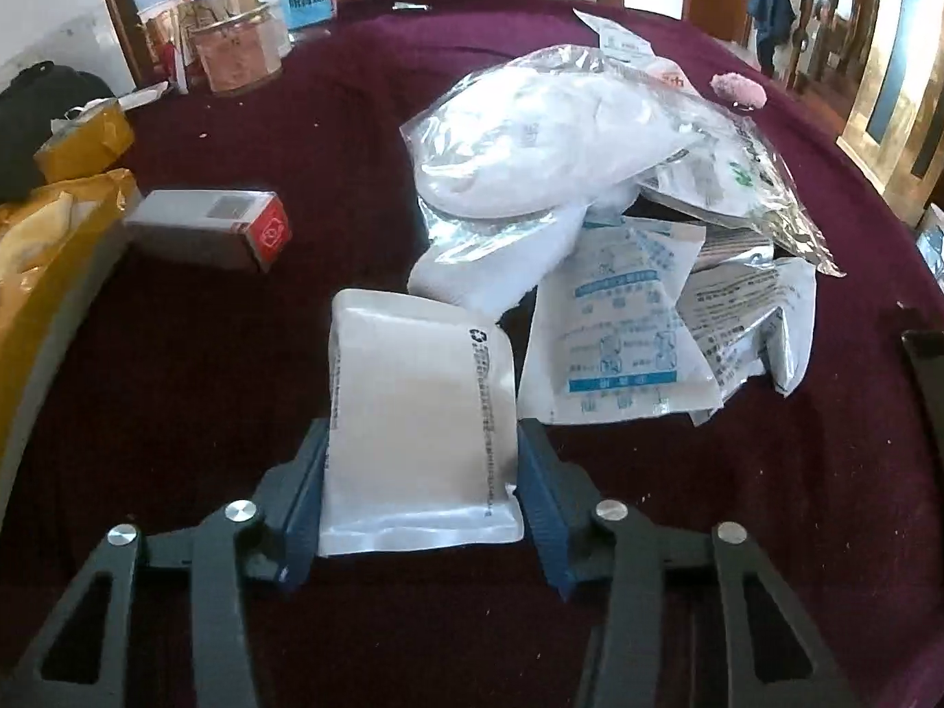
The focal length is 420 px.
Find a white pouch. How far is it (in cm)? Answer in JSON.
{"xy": [422, 381], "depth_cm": 10.8}
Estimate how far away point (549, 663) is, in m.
0.080
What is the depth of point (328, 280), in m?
0.170
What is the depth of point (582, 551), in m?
0.066
